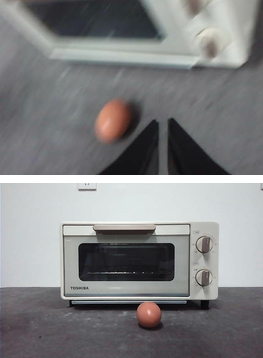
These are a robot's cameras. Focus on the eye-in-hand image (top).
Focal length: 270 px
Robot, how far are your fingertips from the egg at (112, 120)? The gap is 9.9 inches.
